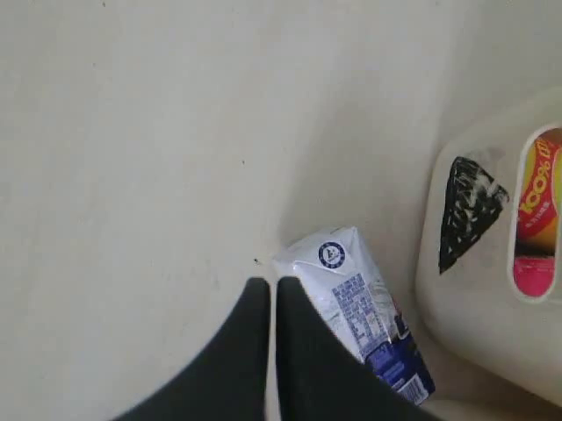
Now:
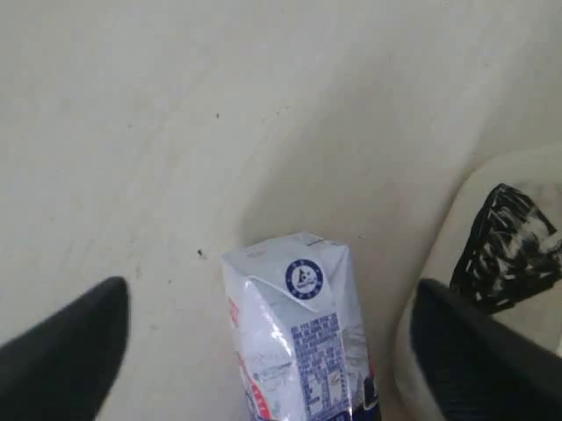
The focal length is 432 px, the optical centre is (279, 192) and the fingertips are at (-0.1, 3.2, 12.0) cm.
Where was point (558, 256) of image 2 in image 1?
[498, 196]
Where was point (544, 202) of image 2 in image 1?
[484, 162]
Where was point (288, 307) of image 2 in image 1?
[326, 276]
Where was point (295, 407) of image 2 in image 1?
[349, 343]
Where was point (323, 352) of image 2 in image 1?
[358, 301]
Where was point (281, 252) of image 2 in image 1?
[312, 242]
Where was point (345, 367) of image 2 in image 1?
[377, 309]
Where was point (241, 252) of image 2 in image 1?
[284, 251]
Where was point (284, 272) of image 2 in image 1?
[317, 253]
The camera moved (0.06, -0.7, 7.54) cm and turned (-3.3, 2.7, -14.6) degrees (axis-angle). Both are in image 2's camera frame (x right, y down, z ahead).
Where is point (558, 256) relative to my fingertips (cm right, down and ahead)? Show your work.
In image 1: (498, 196)
Lens distortion: small
Without the rotation = (498, 196) rotated by (3.3, -2.7, 14.6) degrees = (468, 223)
Disparity in x = 468 - 558 = -90 px
Pixels from centre = 468 - 279 = 189 px
Depth = (focal length * move right - pixels from centre * move ahead) / disparity = (432 * 0.06 - 189 * 7.54) / (-90) = (25.92 - 1425.06) / (-90) = -1399.14 / (-90) = 15.5 cm
Right of the camera = (x - centre x) * depth / focal length = (558 - 279) * 15.5 / 432 = 10.0 cm
Down from the camera = (y - centre y) * depth / focal length = (256 - 192) * 15.5 / 432 = 2.3 cm
Offset = (right, down, depth) - fingertips = (10.0, 2.3, 15.5) - (-0.1, 3.2, 12.0) = (10.1, -0.9, 3.5) cm
Would closing now pinch that exact spot? no
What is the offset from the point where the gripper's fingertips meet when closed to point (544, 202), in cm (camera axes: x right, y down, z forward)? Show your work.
In image 1: (484, 162)
Lens distortion: small
Without the rotation = (484, 162) rotated by (3.3, -2.7, 14.6) degrees = (464, 187)
Disparity in x = 464 - 544 = -80 px
Pixels from centre = 464 - 279 = 185 px
Depth = (focal length * move right - pixels from centre * move ahead) / disparity = (432 * 0.06 - 185 * 7.54) / (-80) = (25.92 - 1394.9) / (-80) = -1368.98 / (-80) = 17.1 cm
Right of the camera = (x - centre x) * depth / focal length = (544 - 279) * 17.1 / 432 = 10.5 cm
Down from the camera = (y - centre y) * depth / focal length = (202 - 192) * 17.1 / 432 = 0.4 cm
Offset = (right, down, depth) - fingertips = (10.5, 0.4, 17.1) - (-0.1, 3.2, 12.0) = (10.6, -2.8, 5.1) cm
Would closing now pinch that exact spot? no
